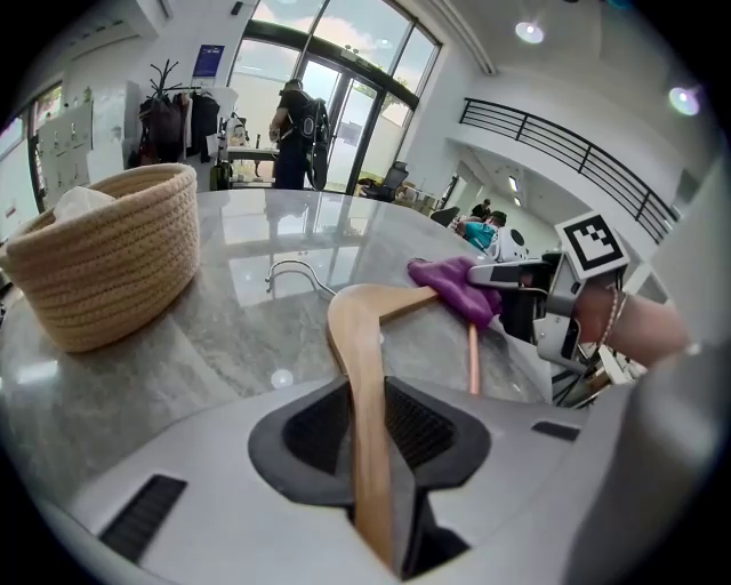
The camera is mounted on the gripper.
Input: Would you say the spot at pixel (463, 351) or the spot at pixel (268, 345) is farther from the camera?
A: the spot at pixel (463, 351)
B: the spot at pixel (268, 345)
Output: A
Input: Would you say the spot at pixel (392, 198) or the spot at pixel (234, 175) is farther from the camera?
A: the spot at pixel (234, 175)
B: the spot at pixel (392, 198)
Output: B
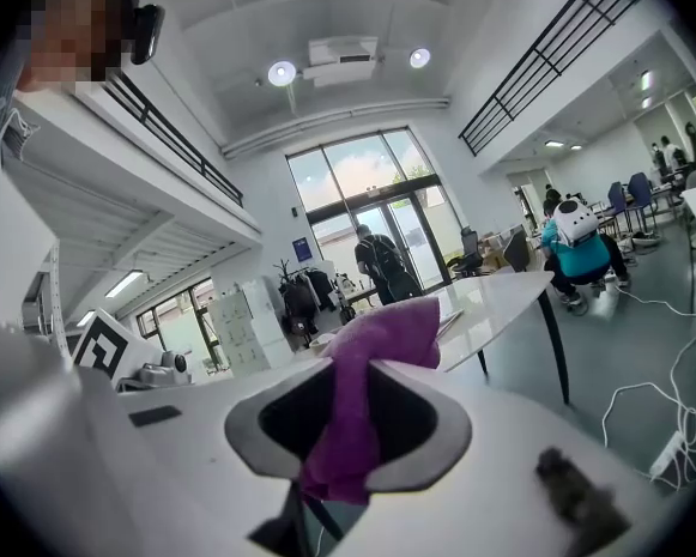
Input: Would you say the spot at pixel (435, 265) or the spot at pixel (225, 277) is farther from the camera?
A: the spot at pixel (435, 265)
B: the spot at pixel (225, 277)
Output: A
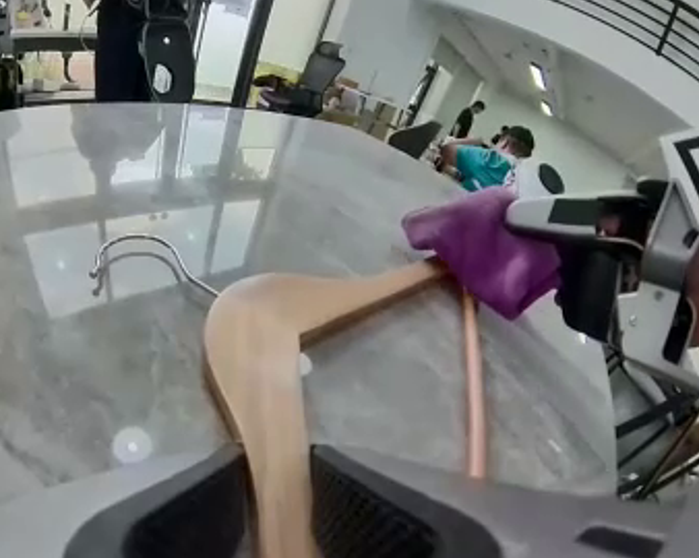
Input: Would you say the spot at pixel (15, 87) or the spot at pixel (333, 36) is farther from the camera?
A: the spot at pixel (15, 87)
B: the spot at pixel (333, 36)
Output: B
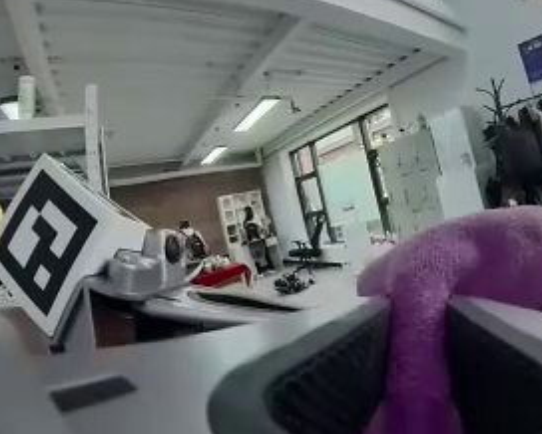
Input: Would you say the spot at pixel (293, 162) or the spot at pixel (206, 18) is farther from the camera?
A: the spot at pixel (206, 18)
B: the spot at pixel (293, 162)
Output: B
